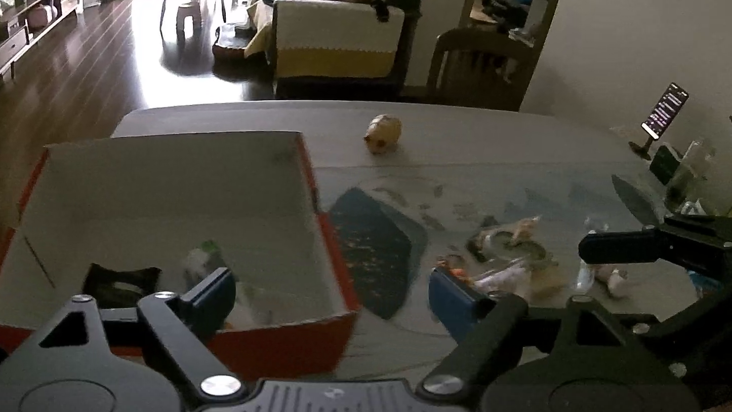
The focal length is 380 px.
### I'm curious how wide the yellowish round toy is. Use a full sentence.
The yellowish round toy measures 5.4 cm across.

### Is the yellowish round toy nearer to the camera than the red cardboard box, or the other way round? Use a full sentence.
In the depth comparison of the red cardboard box and the yellowish round toy, the closer one is the red cardboard box.

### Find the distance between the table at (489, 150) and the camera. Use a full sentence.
Measured from the camera, the table is 63.4 cm away.

